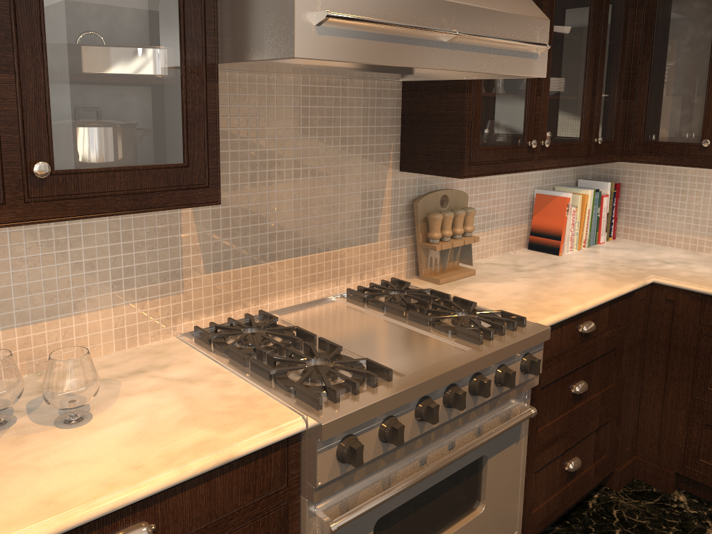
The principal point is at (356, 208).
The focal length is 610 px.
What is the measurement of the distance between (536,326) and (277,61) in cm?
112

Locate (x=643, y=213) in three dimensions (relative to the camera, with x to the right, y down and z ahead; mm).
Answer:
(1476, 21, 3151)

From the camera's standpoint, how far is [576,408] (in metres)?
2.26

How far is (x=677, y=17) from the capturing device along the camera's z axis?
2665 millimetres

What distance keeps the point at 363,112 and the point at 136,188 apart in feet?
3.31

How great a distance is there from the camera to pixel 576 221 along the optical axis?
2921 mm

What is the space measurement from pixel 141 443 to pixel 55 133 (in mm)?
641

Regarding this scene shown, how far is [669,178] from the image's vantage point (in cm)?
304

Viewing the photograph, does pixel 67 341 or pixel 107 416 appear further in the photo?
pixel 67 341

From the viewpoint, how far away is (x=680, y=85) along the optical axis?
106 inches

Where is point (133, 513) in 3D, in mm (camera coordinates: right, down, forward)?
(-402, 549, 1107)

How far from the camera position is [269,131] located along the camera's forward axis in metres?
1.91

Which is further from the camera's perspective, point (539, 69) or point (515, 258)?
point (515, 258)

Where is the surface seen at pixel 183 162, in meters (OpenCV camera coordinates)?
(-0.40, -0.11, 1.42)

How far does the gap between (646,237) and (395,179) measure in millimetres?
1598

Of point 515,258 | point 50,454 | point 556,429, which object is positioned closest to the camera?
point 50,454

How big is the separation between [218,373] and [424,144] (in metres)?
1.11

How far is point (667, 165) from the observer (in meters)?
3.04

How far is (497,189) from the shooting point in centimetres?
277

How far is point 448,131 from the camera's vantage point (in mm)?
2131

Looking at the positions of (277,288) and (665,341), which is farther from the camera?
(665,341)

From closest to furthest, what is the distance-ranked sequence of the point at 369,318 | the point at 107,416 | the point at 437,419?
the point at 107,416 < the point at 437,419 < the point at 369,318

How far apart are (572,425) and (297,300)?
3.67 feet
